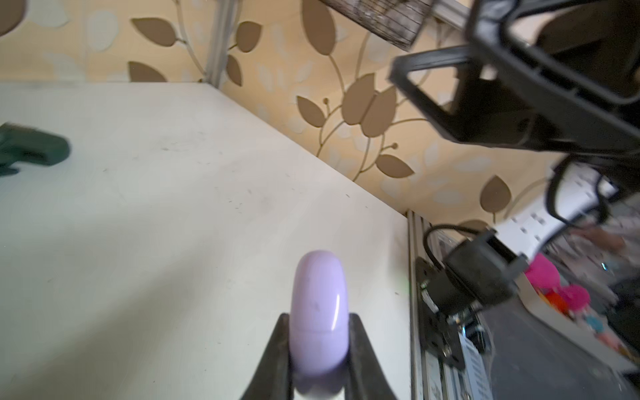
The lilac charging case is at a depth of 72 mm.
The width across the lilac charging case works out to 20 mm.
